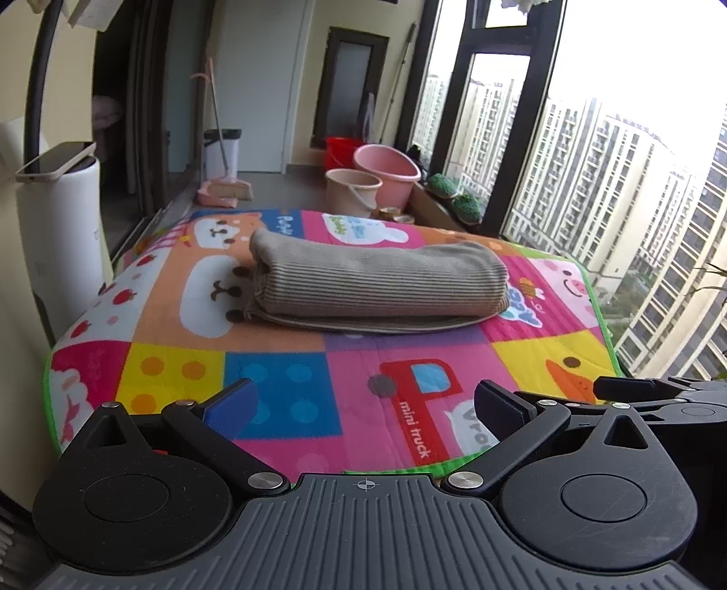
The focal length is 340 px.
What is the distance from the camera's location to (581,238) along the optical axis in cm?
107.0

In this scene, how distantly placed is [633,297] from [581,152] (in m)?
0.571

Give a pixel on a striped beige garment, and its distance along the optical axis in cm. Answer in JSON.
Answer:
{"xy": [377, 286], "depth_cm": 35.0}

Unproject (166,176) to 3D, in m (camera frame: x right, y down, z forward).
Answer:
(-1.044, -0.648, 1.499)

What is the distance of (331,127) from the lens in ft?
7.638

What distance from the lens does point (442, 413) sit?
295 mm

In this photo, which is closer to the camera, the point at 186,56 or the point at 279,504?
the point at 279,504

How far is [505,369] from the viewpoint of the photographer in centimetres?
35.5

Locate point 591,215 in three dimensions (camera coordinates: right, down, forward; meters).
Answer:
(0.829, -0.307, 1.016)

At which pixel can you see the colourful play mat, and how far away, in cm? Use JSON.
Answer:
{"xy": [291, 386], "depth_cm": 29.4}

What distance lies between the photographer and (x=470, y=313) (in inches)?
15.31

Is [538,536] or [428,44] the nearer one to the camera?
[538,536]

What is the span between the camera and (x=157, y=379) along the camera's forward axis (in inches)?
10.18

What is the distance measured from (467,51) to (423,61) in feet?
2.073

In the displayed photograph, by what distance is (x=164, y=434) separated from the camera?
0.080 m

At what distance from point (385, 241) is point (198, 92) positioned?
83.60 inches

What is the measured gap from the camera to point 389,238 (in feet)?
1.795

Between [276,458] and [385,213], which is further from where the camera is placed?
[385,213]

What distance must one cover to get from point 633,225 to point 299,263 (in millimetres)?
1119
